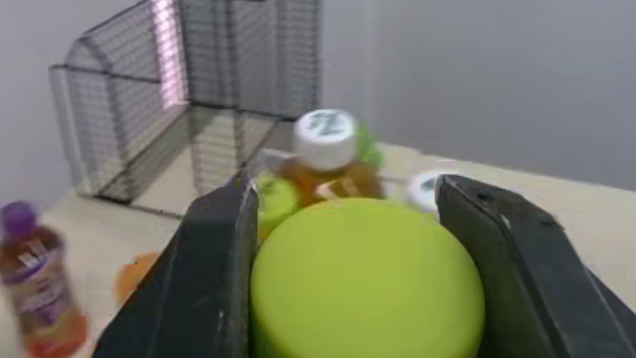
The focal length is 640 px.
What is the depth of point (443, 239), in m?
0.08
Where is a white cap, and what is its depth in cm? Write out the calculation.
Pixel: (326, 131)
Edge pixels: (293, 140), (356, 140)
Apparent size = 356 - 293 = 63 px
True size ≈ 3.1 cm
Distance from the camera = focal length × true size / apparent size = 640 × 3.1 / 63 = 31.5 cm
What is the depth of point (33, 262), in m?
0.51
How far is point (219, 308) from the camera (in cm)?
6.3
